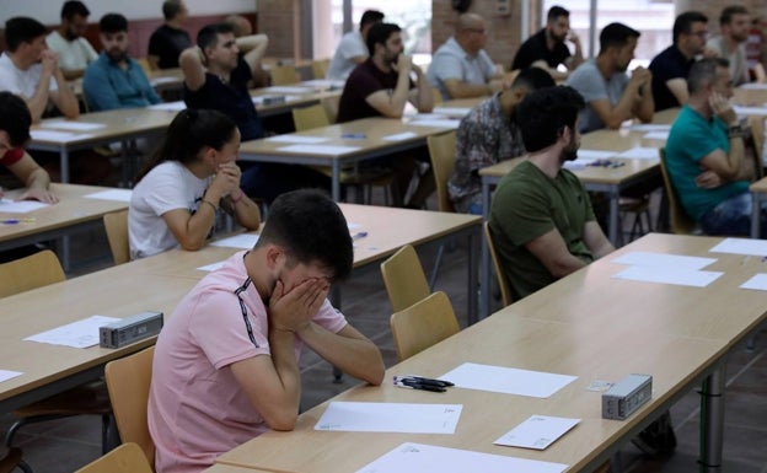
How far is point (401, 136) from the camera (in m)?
7.141
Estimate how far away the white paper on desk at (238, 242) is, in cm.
465.6
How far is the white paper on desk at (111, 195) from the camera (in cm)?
548.4
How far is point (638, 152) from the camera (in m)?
6.445
